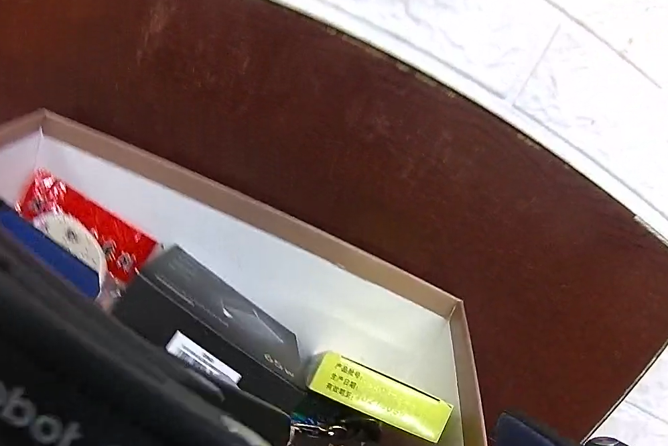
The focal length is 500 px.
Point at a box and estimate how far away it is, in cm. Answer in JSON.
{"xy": [176, 303], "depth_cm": 22.1}
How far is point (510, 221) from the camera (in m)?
0.29
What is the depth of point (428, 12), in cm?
27.5
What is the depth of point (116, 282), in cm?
30.1
